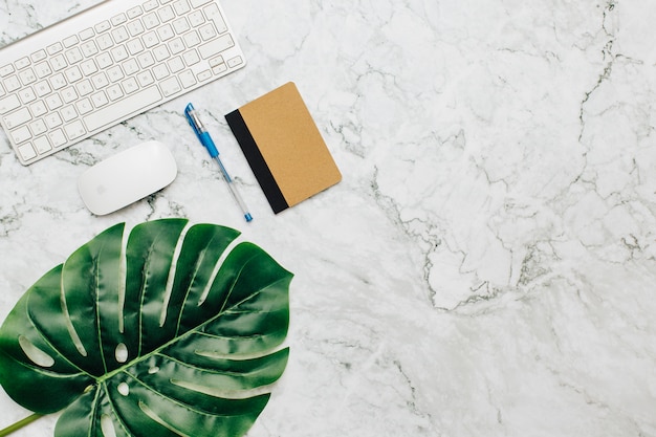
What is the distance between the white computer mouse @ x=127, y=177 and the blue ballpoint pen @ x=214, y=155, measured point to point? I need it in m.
roughly 0.101 m
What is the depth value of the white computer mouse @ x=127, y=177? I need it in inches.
About 40.9 in.
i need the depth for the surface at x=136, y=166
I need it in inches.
Approximately 41.0 in.
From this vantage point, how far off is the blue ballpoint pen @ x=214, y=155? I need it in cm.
Somewhere near 106.2 cm.
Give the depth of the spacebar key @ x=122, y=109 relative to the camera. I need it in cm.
The camera is 105.8 cm from the spacebar key @ x=122, y=109.
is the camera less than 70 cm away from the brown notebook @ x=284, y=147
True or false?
False
